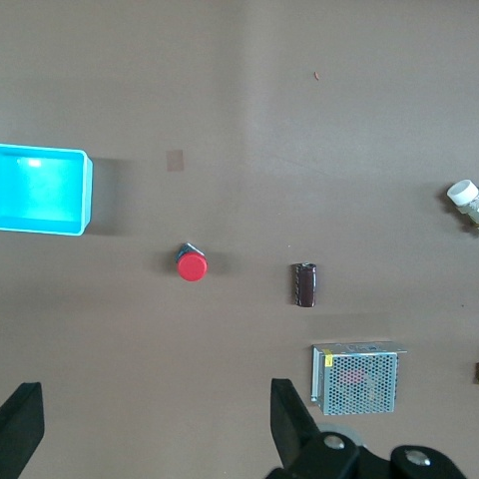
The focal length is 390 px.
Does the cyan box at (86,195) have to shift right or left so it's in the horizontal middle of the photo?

Right.

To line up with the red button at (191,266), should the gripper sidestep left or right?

Right.

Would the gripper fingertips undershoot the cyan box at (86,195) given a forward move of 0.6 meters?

No.

